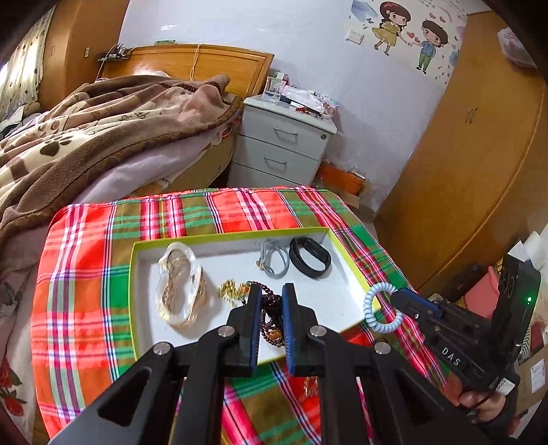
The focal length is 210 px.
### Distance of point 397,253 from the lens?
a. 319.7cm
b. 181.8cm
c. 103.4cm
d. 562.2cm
c. 103.4cm

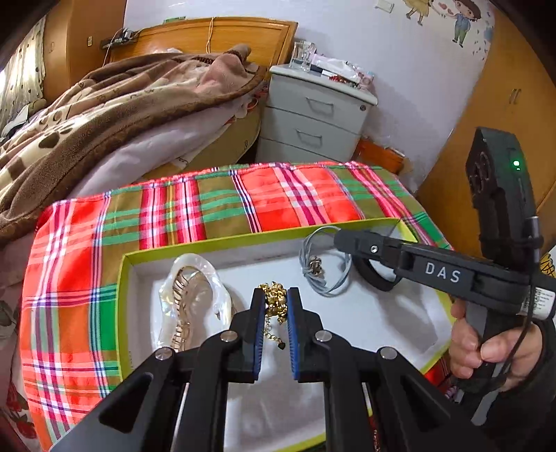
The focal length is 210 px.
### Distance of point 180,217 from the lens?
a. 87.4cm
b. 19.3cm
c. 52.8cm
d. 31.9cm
b. 19.3cm

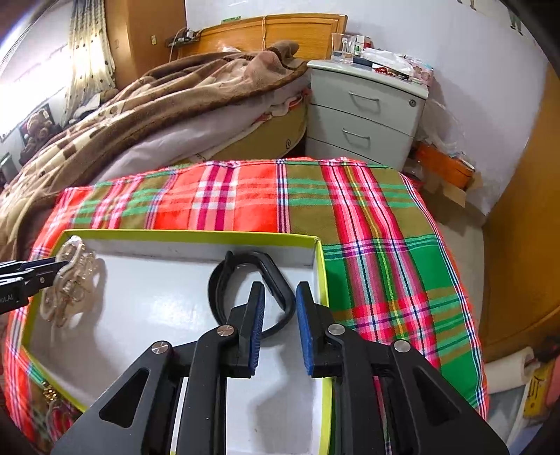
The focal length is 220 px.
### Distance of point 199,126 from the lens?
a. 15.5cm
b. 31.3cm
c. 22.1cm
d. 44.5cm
d. 44.5cm

